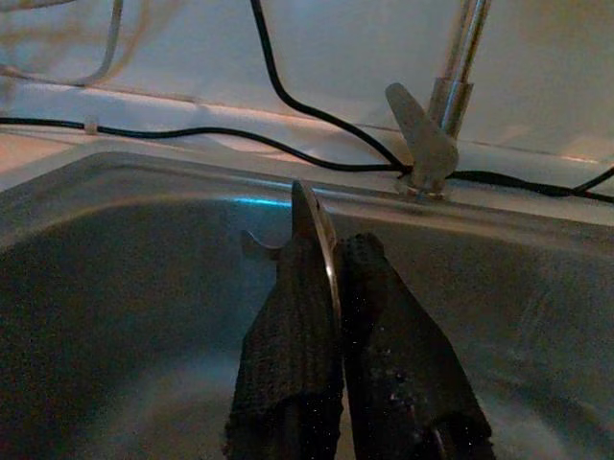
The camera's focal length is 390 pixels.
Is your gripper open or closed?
Closed on a thin object
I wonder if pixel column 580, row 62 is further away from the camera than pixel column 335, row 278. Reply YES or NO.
YES
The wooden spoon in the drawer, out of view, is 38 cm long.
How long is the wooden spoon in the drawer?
38 cm
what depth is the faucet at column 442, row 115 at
about 28.5 cm
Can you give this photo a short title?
Gripper Over a Metal Sink
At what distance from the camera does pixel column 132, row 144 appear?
about 32.6 cm
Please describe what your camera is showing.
Two dark, textured gripper fingers hold a thin, shiny object edge-on over a metal sink, with a tap and black cables along the wall behind it.
